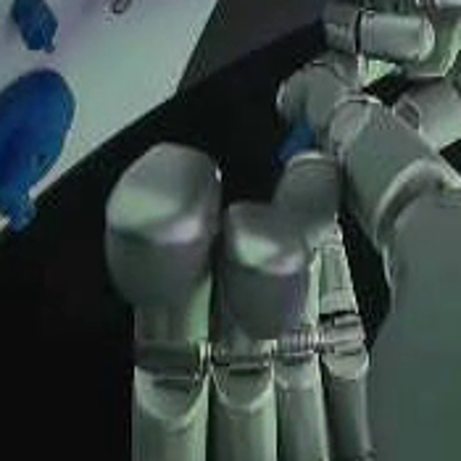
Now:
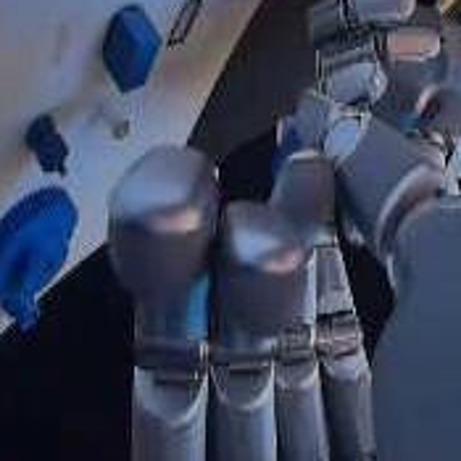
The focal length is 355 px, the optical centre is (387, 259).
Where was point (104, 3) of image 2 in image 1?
out of view
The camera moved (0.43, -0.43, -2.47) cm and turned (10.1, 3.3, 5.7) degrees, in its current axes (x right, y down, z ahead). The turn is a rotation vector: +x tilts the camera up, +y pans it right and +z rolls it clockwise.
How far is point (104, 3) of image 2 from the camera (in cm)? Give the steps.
Same point in image 1: out of view, so can't triangulate
Depth by eye ≈ 8.7 cm
